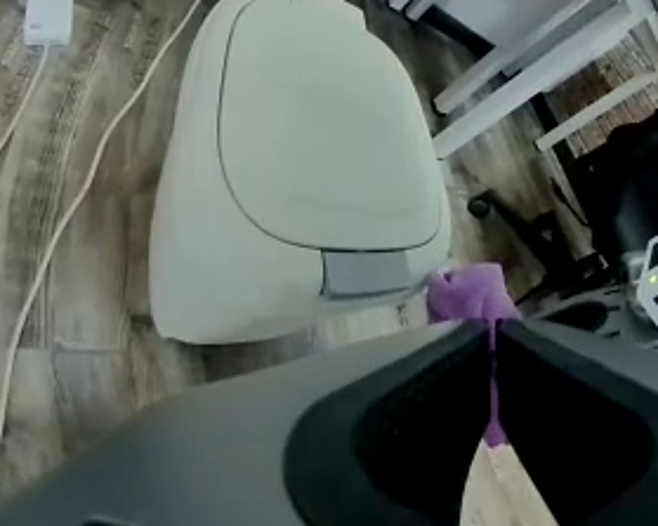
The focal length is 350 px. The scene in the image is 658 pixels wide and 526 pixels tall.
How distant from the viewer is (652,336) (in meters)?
0.153

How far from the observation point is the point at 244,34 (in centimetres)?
24.2

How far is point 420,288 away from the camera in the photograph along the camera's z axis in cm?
27.7

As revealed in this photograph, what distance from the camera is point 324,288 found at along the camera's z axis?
0.731 ft

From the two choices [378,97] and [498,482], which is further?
[498,482]

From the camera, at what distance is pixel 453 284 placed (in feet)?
0.861

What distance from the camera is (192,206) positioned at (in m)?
0.208

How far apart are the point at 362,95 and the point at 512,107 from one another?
0.678m

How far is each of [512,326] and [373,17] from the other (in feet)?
4.296

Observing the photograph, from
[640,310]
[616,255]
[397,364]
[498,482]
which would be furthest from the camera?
[498,482]

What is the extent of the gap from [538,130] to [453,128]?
1003mm

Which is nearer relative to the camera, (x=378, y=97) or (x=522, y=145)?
(x=378, y=97)

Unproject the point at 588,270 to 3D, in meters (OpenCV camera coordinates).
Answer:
(0.685, 0.060, 0.820)

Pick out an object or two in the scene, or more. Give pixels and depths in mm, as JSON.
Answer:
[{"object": "bin", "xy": [300, 147], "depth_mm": 240}]

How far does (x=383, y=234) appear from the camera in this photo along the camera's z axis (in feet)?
0.821

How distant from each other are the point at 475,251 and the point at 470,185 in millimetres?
238

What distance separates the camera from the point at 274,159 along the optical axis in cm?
22.8

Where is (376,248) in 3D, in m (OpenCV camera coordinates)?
(0.031, -0.009, 0.246)
